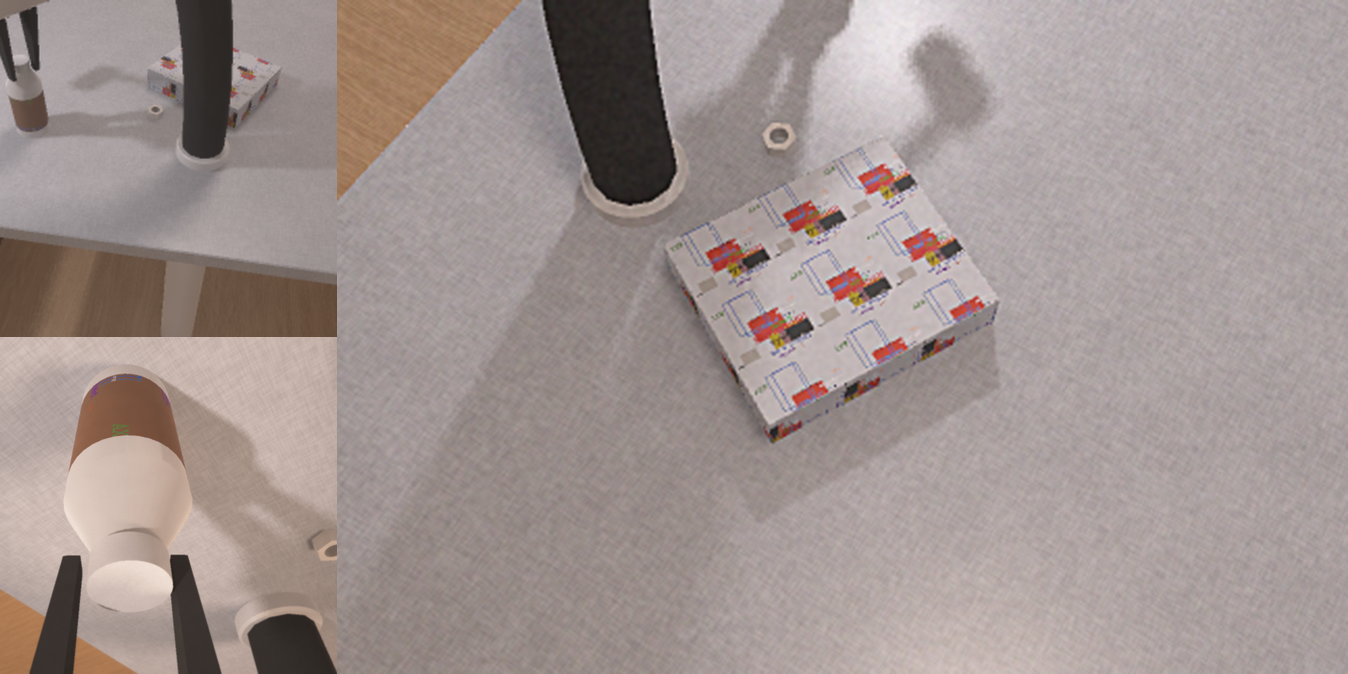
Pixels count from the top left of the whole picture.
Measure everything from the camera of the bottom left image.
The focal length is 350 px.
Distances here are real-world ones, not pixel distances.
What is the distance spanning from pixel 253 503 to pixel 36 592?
224mm

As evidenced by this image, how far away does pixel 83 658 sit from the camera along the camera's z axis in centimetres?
194.2

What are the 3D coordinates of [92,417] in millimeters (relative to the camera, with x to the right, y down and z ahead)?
(-37, -42, 168)

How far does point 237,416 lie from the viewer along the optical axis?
0.784 feet

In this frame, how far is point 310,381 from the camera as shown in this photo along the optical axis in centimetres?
22.8

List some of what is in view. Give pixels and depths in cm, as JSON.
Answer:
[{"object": "bottle", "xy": [127, 488], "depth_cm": 13.1}, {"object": "nut", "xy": [329, 540], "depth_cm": 31.3}]

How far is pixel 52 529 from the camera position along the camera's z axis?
29.0cm

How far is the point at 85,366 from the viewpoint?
20.6cm

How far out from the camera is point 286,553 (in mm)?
339

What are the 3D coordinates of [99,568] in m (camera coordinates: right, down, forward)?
(-0.023, 0.020, 0.114)

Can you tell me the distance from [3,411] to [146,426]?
0.117 meters

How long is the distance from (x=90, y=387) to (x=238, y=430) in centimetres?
10.4

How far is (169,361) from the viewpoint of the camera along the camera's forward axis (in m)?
0.210

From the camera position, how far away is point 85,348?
7.84 inches
